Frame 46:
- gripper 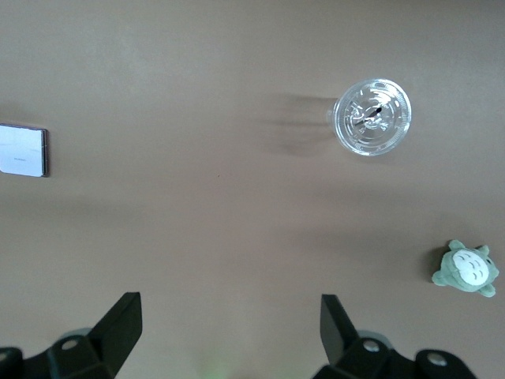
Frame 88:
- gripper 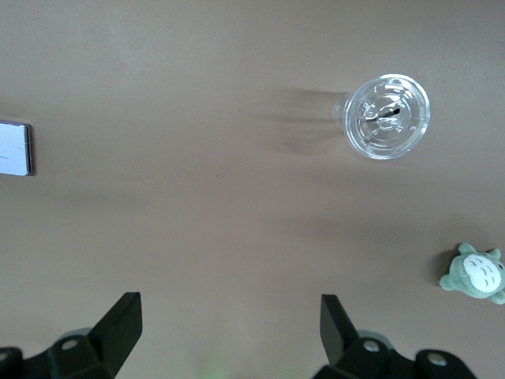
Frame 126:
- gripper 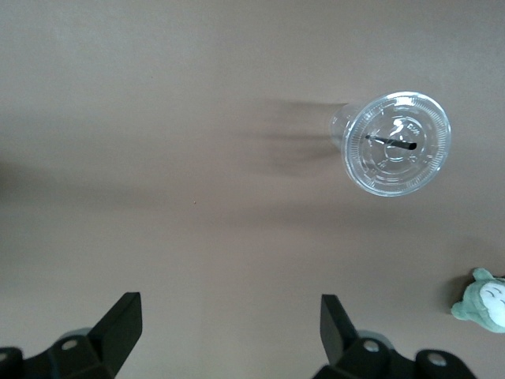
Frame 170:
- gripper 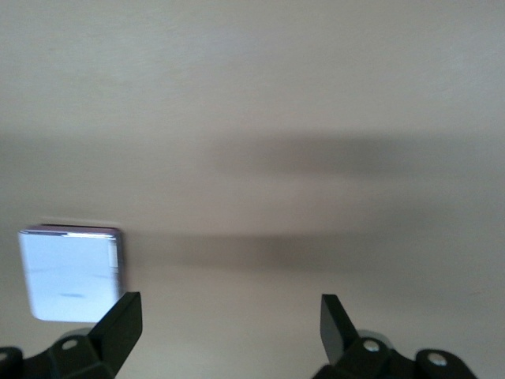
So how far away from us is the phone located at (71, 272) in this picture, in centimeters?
approx. 24.8 cm
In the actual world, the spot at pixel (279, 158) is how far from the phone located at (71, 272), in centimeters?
approx. 19.3 cm
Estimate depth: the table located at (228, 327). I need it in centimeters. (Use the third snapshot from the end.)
approx. 61.2 cm
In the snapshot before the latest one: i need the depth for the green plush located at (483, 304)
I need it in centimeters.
approx. 45.0 cm
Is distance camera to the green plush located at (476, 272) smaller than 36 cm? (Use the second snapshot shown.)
no
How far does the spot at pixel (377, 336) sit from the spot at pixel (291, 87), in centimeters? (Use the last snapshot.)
approx. 23.4 cm
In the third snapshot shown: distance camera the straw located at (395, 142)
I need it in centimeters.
approx. 27.8 cm
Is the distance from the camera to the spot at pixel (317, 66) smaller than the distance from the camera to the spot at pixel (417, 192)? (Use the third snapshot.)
yes
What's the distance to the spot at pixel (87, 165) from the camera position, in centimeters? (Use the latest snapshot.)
approx. 24.2 cm
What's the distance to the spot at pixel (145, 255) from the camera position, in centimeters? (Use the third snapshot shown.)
approx. 47.4 cm
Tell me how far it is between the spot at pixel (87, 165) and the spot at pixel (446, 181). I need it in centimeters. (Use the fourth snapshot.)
approx. 28.4 cm
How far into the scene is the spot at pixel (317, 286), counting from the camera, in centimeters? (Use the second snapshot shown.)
approx. 58.4 cm
